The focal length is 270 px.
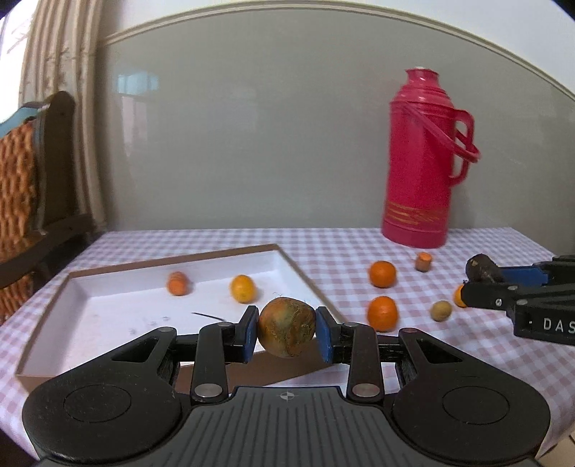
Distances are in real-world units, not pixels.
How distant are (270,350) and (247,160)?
52.1 centimetres

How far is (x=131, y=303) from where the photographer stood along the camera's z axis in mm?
318

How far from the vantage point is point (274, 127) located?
55.5 centimetres

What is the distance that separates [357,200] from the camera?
2.018 ft

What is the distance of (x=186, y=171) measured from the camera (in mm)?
593

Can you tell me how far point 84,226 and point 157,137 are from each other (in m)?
0.287

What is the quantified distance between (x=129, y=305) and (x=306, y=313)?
28.8 cm

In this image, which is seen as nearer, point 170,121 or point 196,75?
point 196,75

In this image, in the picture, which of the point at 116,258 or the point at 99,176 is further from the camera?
the point at 99,176

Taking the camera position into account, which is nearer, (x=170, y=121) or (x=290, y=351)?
(x=290, y=351)

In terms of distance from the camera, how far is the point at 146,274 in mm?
344

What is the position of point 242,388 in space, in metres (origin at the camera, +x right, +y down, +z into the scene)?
(-0.012, 0.036, 0.062)

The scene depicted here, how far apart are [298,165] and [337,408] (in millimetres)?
578

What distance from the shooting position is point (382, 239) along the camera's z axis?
0.545 m

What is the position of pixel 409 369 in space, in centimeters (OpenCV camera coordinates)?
(3.9, 3.9, 7.4)

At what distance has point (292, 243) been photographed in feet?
1.729

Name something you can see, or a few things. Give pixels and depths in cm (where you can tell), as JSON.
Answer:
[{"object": "tray", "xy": [47, 323]}, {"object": "small brownish fruit", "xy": [441, 310], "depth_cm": 28.2}, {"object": "red thermos", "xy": [420, 161], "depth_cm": 44.5}, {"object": "small orange-red fruit", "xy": [177, 283], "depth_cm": 33.9}, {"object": "mottled brown-orange fruit", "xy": [286, 327], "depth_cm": 13.1}, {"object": "yellow-orange fruit", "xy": [242, 288], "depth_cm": 32.6}]

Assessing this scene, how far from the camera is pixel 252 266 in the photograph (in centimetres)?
39.9
